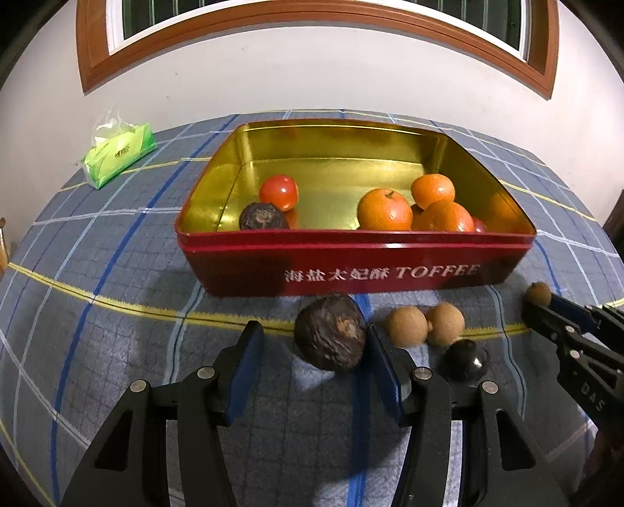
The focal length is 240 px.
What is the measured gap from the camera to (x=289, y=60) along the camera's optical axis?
1.369ft

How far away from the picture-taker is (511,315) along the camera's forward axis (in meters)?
0.127

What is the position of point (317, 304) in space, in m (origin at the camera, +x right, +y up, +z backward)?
(0.002, -0.018, -0.107)

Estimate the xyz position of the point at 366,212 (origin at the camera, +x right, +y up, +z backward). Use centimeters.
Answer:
(3.5, 3.4, -15.4)

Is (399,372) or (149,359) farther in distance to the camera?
(149,359)

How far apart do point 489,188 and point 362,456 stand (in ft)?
0.724

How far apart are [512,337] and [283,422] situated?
0.504 feet

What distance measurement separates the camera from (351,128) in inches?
8.83

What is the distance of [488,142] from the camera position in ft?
1.269

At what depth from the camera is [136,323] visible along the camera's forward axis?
0.410 feet

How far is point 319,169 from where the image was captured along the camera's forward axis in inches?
9.30

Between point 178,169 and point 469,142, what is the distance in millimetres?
512

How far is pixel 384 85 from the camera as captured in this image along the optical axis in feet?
1.519

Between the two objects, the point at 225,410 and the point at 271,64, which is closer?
the point at 225,410

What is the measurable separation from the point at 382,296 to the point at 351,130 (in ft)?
0.599

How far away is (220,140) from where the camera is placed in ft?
1.018

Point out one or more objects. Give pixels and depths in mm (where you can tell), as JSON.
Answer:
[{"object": "green tissue pack", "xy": [119, 154]}, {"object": "tomato", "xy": [279, 192], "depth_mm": 173}, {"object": "glossy black fruit", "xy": [464, 359], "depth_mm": 96}, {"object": "dark wrinkled fruit", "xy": [330, 337], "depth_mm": 98}, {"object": "red toffee tin", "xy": [351, 269], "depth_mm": 124}]

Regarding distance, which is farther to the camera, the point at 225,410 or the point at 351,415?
the point at 351,415
